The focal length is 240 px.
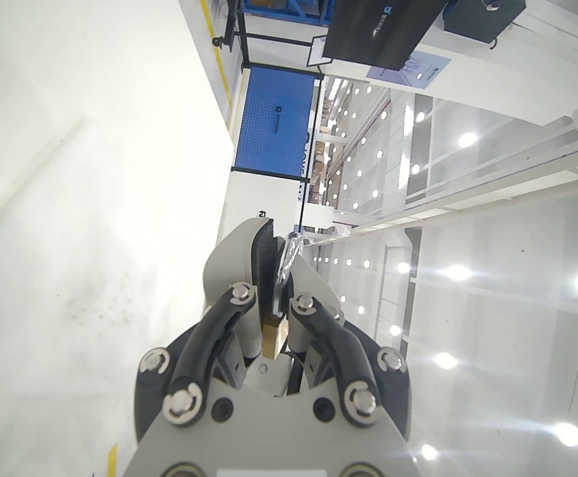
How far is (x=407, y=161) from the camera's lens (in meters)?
6.608

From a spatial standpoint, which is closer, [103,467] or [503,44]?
[103,467]

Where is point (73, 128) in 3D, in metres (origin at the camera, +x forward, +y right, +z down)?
(0.167, -0.163, -0.083)

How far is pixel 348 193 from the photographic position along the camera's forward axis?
321.26 inches

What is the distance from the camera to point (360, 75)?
3.192m

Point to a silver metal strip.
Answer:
[284, 274]

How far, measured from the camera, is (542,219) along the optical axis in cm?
492.6

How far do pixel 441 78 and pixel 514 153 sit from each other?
4.422m

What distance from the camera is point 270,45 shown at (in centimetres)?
291.8

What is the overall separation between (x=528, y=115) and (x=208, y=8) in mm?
4230

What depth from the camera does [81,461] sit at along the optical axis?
23.4cm

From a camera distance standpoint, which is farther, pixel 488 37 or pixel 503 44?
pixel 503 44

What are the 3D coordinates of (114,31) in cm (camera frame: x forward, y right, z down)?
(18.2, -14.5, -17.3)

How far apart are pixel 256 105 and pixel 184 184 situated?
329.4 cm

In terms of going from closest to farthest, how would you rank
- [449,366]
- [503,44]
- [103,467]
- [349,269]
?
[103,467], [503,44], [449,366], [349,269]

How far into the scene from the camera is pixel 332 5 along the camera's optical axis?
7.209 feet

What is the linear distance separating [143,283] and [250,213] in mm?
2925

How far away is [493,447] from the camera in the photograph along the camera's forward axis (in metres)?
4.533
